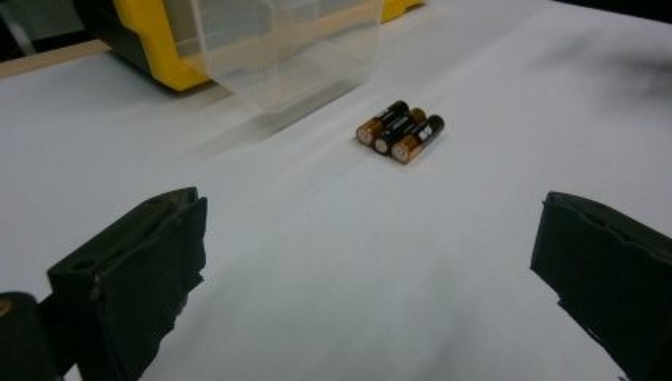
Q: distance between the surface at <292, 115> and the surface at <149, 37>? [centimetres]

That's roughly 10.9 centimetres.

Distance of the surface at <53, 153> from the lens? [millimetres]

Close to 220 millimetres.

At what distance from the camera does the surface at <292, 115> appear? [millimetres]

The depth is 261 millimetres.

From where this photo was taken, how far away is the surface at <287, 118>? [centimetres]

Estimated at 25.9 centimetres.

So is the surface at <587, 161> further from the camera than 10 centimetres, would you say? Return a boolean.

True

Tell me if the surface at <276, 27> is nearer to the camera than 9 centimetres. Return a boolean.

False

